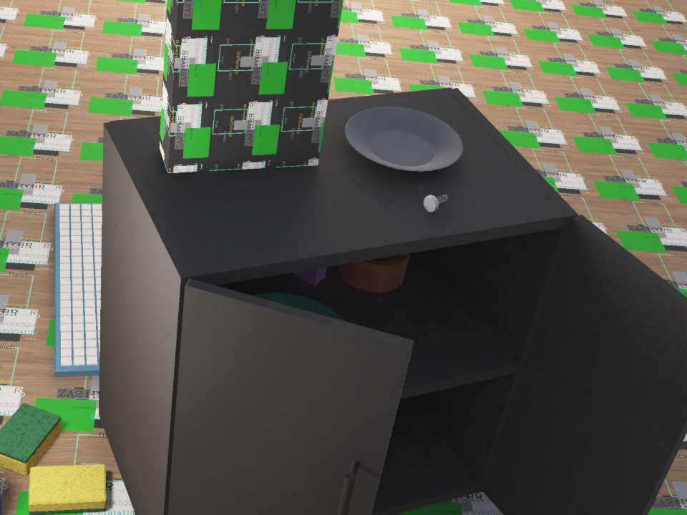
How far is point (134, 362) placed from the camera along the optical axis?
1384 millimetres

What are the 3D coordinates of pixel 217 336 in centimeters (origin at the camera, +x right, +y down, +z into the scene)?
(-13.0, 8.2, 115.7)

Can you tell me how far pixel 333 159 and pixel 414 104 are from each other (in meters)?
0.193

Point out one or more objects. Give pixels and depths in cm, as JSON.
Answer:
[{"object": "bolt", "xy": [434, 202], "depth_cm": 128.4}, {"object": "sponge", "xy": [67, 489], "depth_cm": 149.9}]

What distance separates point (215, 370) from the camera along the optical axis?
118.6 centimetres

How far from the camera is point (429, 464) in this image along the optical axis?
1639 millimetres

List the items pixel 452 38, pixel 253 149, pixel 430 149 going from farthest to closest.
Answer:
pixel 452 38 → pixel 430 149 → pixel 253 149

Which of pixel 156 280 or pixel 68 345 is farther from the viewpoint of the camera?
pixel 68 345

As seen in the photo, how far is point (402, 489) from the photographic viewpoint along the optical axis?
5.228 ft

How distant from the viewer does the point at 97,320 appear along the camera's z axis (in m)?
1.780

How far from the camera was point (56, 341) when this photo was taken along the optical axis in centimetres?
173.3

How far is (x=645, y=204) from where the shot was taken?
2.323 m

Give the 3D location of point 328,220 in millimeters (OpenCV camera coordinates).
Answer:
(-16, -41, 1253)

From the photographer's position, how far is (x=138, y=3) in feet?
8.884

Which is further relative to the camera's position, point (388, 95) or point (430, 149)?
point (388, 95)

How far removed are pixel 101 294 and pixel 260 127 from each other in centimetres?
37.3

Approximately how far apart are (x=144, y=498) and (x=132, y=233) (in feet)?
1.217

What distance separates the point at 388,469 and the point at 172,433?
44.4cm
